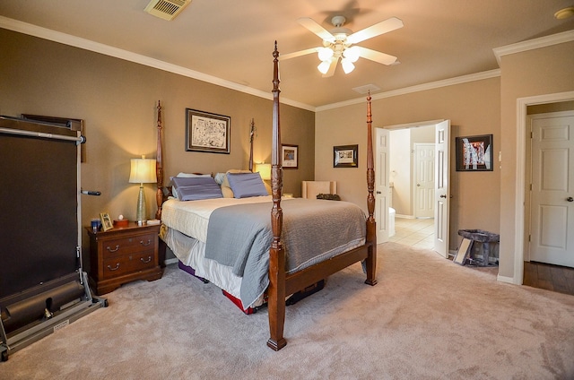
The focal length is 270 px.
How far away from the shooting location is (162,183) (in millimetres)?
3654

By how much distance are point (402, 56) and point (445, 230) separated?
259 cm

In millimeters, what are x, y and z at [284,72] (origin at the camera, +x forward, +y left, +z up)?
(3975, 32, 1708)

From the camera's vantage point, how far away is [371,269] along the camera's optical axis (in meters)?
3.10

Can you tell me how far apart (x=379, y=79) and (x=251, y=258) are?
11.8 ft

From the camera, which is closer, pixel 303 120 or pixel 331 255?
pixel 331 255

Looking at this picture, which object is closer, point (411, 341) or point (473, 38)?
point (411, 341)

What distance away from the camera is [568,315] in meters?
2.40

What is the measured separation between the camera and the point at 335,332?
2162mm

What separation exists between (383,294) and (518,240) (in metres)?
1.72

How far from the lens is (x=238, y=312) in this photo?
248cm

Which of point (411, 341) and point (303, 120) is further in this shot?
point (303, 120)

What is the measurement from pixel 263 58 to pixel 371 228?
8.26 feet

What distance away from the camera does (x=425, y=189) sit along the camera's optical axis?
7.87 m

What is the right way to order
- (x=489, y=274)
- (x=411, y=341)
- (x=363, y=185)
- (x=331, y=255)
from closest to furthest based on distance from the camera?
1. (x=411, y=341)
2. (x=331, y=255)
3. (x=489, y=274)
4. (x=363, y=185)

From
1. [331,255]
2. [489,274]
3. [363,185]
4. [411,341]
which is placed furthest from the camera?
[363,185]

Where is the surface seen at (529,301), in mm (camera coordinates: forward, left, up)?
(2672, -2361, -1087)

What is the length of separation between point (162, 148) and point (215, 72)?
135 centimetres

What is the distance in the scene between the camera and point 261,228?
2.09 meters

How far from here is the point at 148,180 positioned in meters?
3.28

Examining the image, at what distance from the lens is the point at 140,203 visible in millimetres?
3312

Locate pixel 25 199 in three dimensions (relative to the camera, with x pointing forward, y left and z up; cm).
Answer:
(221, 211, -8)

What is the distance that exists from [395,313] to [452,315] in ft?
1.60
